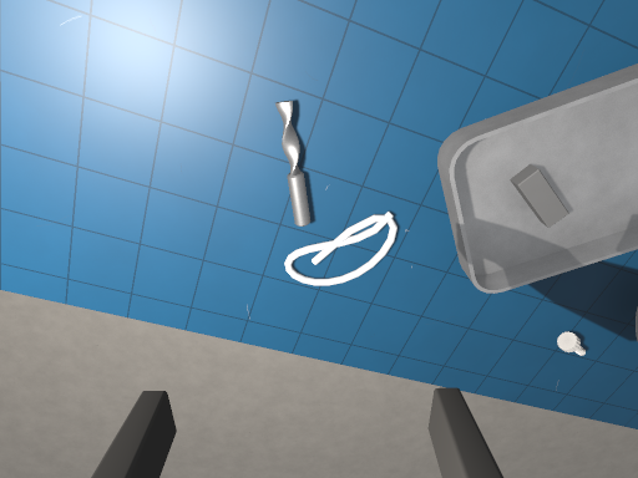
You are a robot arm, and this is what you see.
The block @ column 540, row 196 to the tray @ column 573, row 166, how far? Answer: 3.8 centimetres
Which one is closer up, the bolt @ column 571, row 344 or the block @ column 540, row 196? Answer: The block
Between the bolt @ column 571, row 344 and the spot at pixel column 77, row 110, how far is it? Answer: 46.0 centimetres
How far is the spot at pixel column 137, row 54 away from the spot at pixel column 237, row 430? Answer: 156.7 centimetres
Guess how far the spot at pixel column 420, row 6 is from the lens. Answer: 25.7 centimetres
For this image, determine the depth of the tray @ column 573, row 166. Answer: 31.1 centimetres
